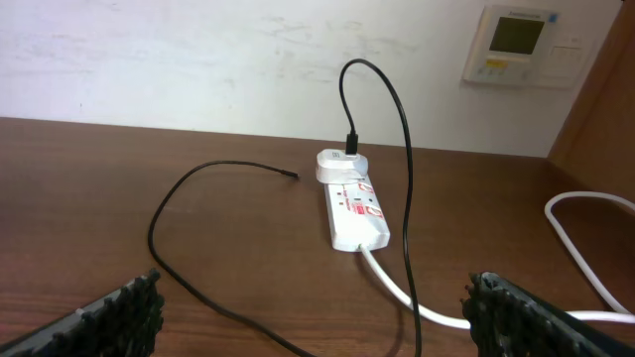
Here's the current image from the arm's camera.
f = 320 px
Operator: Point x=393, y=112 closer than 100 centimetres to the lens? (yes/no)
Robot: Yes.
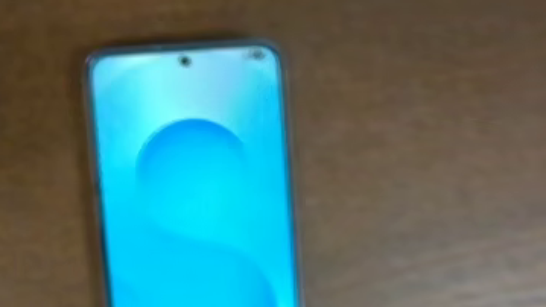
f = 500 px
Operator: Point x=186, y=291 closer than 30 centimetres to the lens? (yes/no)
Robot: Yes.
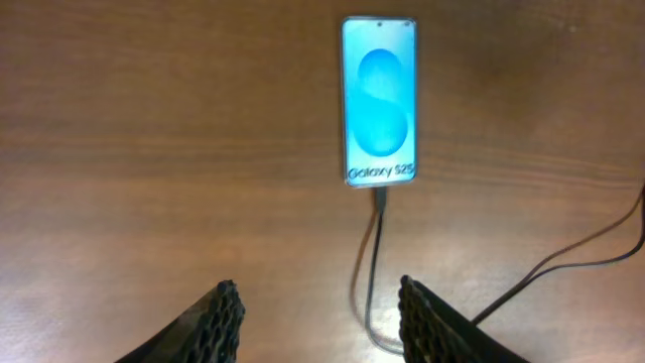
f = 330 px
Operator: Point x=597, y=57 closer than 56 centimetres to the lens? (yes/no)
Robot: Yes.
